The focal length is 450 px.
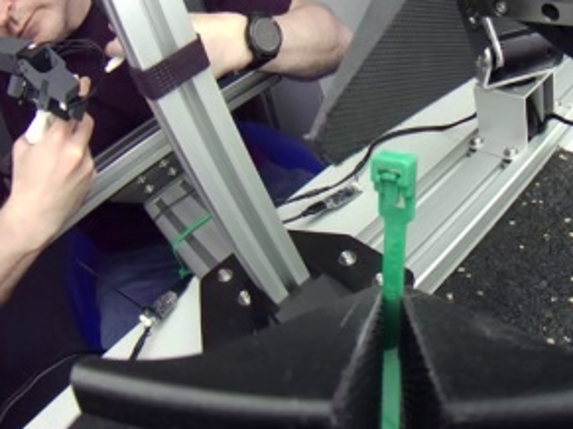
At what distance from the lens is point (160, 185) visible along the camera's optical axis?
580 mm

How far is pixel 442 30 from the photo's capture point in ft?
0.442

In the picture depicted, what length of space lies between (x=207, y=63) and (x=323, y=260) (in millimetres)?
205

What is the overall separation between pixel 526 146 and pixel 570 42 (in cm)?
28.9

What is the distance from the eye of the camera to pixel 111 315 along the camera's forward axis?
80.3 centimetres

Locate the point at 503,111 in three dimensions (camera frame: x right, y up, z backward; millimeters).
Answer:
(198, 96, -372)

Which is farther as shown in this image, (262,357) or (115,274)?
(115,274)

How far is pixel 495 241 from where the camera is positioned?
346mm

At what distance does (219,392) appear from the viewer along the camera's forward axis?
42 millimetres

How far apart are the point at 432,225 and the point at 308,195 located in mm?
162

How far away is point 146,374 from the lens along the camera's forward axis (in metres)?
0.045

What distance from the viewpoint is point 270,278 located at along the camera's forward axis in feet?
0.885

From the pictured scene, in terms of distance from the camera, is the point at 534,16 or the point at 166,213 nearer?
the point at 534,16

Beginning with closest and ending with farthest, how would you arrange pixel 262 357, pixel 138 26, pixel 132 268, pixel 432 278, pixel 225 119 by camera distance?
pixel 262 357, pixel 138 26, pixel 225 119, pixel 432 278, pixel 132 268

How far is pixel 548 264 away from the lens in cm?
30.6

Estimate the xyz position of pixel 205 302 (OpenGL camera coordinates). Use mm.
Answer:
(-71, -75, -378)

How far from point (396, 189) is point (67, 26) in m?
0.621
